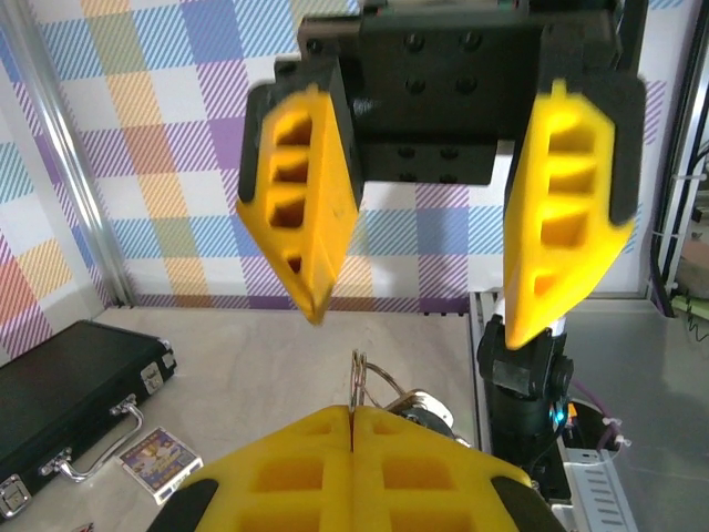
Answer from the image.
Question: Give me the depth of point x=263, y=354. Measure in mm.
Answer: roughly 695 millimetres

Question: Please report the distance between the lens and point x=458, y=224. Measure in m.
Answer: roughly 0.746 metres

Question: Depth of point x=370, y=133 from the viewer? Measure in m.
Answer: roughly 0.161 metres

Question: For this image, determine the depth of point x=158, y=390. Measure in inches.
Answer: roughly 25.0 inches

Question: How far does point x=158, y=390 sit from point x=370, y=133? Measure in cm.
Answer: roughly 59.9 centimetres

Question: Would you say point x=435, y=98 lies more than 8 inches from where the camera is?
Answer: no

